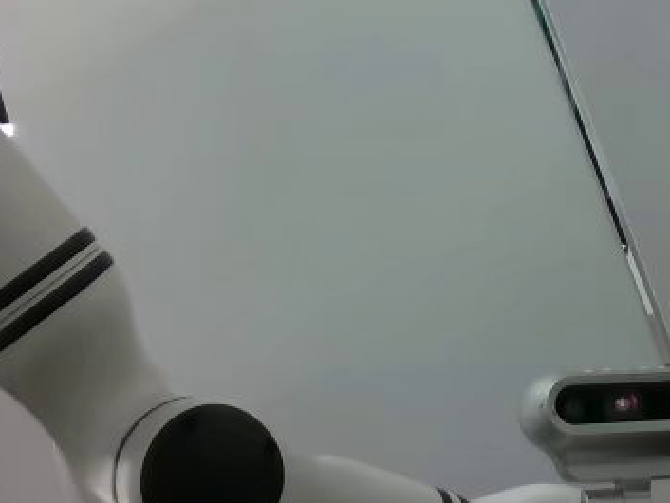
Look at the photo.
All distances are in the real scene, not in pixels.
How distant is the spot at x=158, y=234 from the spot at x=262, y=122?
Answer:
0.104 meters
camera to the spot at x=460, y=312 distance pls
Answer:
0.760 meters
At what distance from the camera does the spot at x=223, y=93 appear?
Answer:
0.804 meters
Camera distance of the spot at x=262, y=122?
Answer:
0.797 meters
please estimate depth for the spot at x=651, y=179
Answer:
0.749 meters
